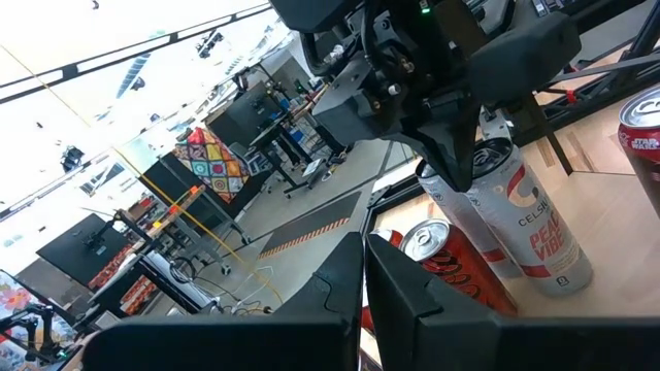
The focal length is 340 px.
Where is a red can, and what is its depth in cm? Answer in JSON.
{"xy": [436, 243], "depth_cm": 29.4}
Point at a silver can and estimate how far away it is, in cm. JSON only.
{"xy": [507, 195], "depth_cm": 26.8}
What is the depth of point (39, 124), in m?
3.805
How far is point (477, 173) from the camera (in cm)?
27.4
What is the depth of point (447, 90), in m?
0.225
